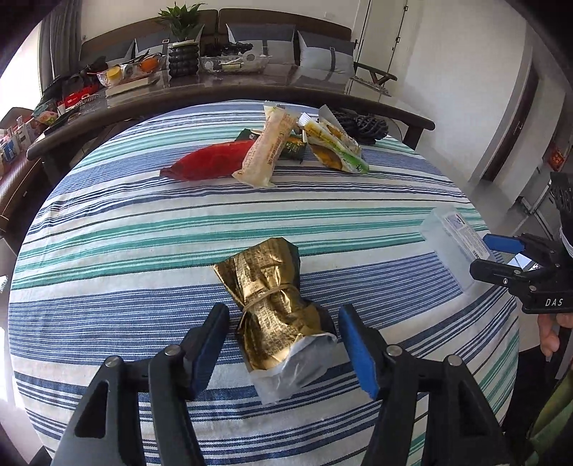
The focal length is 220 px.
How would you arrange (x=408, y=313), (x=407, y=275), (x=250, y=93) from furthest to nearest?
(x=250, y=93) → (x=407, y=275) → (x=408, y=313)

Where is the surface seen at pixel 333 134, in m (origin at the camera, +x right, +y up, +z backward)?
(0.052, 0.117, -0.201)

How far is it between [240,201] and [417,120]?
736mm

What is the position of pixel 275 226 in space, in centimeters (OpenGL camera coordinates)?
(-0.5, 1.7, -17.4)

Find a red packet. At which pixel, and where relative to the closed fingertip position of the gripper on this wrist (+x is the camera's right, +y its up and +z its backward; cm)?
(211, 161), offset (-6.5, 11.4, -5.3)

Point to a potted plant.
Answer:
(183,39)

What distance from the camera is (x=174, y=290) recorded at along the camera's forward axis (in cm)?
12.8

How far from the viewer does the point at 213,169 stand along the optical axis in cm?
18.7

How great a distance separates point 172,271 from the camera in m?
0.136

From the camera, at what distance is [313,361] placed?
0.291ft

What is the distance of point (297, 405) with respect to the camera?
0.096 metres

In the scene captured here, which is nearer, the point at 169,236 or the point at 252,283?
the point at 252,283

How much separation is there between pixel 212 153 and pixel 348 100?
47.2 centimetres

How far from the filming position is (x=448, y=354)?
0.118 m

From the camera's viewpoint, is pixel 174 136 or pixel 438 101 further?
pixel 438 101

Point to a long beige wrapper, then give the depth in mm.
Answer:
[266, 147], 183 mm

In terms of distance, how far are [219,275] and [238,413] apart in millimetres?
80

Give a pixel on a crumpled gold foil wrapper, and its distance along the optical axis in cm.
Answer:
(275, 312), 10.0 cm

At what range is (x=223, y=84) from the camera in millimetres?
386

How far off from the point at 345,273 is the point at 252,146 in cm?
13.7

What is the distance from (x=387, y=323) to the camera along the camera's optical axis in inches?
5.25
